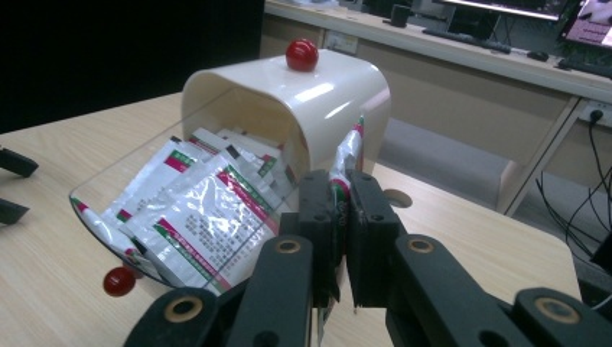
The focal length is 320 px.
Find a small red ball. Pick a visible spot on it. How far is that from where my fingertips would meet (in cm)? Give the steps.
Where the fingertips would meet: pixel (330, 191), depth ≈ 11.2 cm
Small red ball: pixel (300, 54), depth ≈ 23.5 cm
Forward = object depth - fingertip depth = 23.5 - 11.2 = 12.3 cm
Right of the fingertips ≈ -1.2 cm
Down from the fingertips ≈ -9.6 cm
Straight-line distance = sqrt(forward^2 + right^2 + down^2) = sqrt(12.3^2 + (-1.2)^2 + (-9.6)^2) = 15.6 cm
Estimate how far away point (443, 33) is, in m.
1.556
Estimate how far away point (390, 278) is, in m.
0.077
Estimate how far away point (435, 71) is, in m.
1.457
